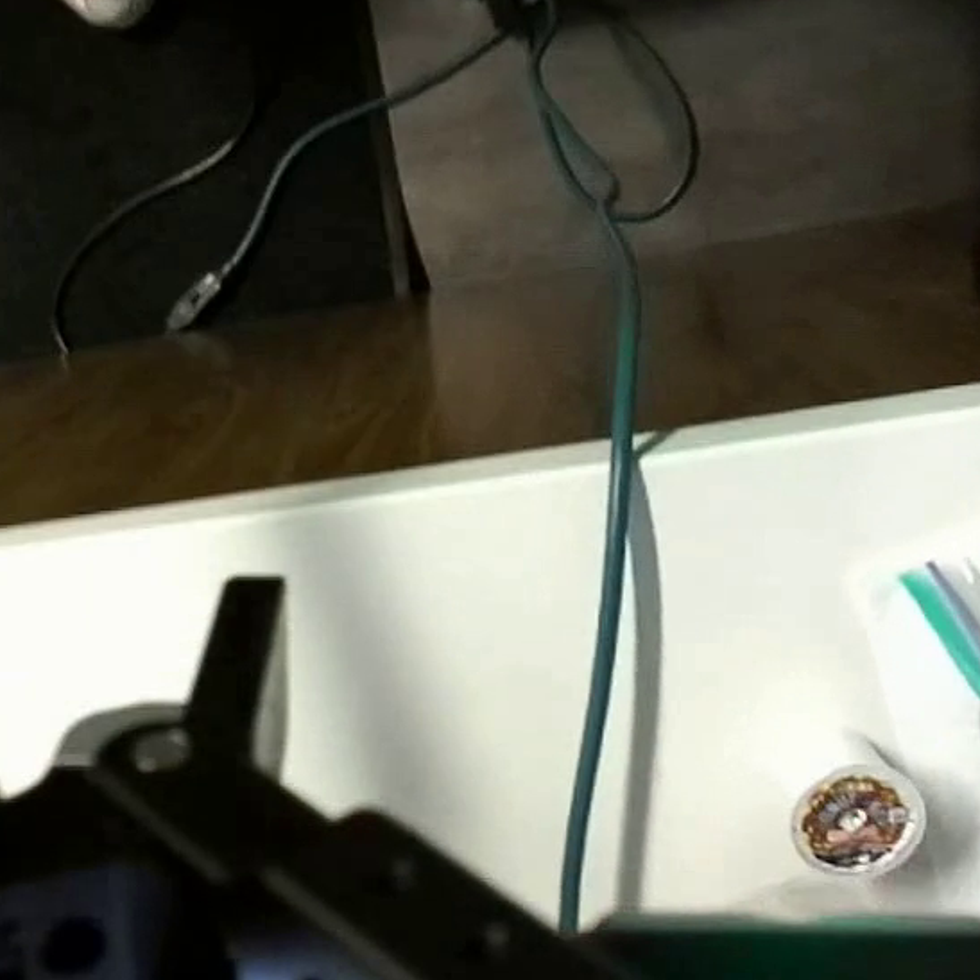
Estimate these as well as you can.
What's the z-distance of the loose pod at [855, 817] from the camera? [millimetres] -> It's roughly 498 millimetres from the lens.
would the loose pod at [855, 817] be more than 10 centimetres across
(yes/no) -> no
